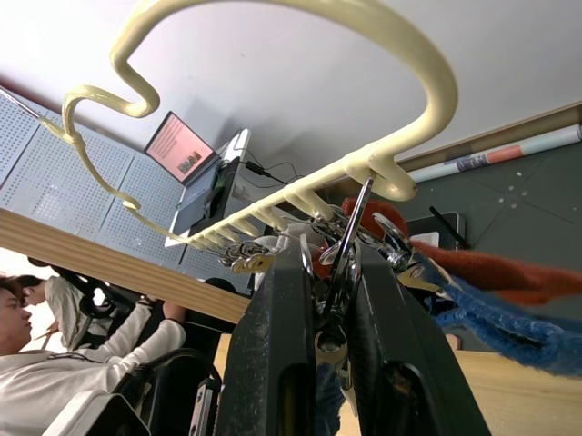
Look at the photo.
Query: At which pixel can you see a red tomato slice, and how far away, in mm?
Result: Not in this picture.
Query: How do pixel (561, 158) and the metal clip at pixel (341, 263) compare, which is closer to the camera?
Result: metal clip at pixel (341, 263)
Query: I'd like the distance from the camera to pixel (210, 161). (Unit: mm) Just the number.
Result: 1305
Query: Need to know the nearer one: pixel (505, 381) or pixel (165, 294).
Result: pixel (505, 381)
